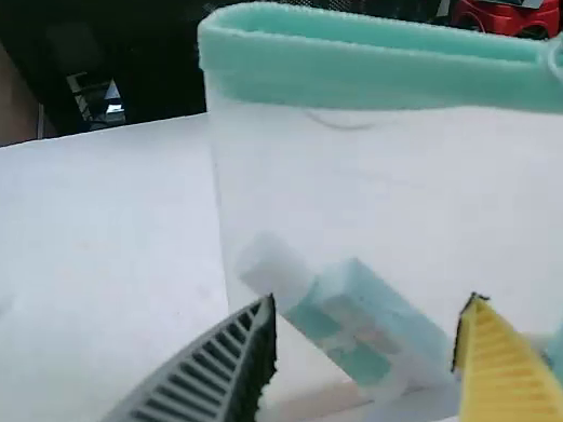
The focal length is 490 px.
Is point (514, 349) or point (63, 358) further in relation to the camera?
point (63, 358)

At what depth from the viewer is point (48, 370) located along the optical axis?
304mm

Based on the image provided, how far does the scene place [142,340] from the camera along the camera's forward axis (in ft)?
1.018

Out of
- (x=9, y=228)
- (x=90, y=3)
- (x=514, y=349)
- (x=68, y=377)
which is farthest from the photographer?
(x=90, y=3)

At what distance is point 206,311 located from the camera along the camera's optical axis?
32.0cm

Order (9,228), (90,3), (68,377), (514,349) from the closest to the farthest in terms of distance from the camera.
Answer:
1. (514,349)
2. (68,377)
3. (9,228)
4. (90,3)

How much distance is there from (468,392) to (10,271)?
36.0 cm

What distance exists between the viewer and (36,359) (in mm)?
311

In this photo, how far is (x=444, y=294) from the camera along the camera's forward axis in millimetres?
322

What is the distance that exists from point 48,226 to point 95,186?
5.2 cm

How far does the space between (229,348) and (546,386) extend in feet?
0.214

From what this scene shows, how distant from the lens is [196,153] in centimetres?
44.6

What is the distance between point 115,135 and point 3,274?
0.562ft

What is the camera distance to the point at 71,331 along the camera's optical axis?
32.3 centimetres

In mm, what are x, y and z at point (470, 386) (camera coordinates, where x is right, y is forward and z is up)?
(39, 98, -36)

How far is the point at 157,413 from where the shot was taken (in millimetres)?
90

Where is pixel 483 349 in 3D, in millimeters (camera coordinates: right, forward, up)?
(46, 109, -31)

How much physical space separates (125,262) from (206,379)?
0.918ft

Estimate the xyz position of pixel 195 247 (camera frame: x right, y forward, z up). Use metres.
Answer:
(-0.064, 0.363, -0.027)

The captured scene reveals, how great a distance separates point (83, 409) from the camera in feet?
0.928

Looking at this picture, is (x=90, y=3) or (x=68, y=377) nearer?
(x=68, y=377)

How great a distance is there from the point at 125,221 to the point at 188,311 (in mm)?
110

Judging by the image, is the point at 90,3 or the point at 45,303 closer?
the point at 45,303
